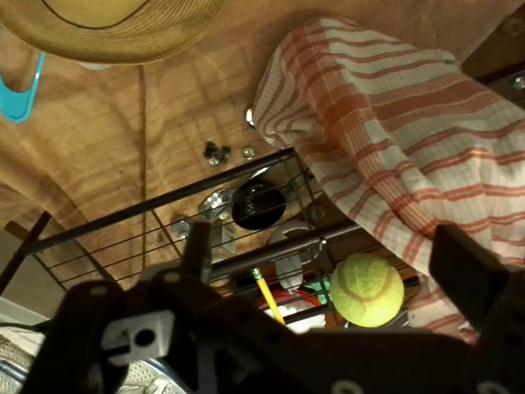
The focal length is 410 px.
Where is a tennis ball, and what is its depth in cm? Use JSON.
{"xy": [367, 290], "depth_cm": 33.7}
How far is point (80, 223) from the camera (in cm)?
70.2
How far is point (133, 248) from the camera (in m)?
0.739
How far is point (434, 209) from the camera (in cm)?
32.1
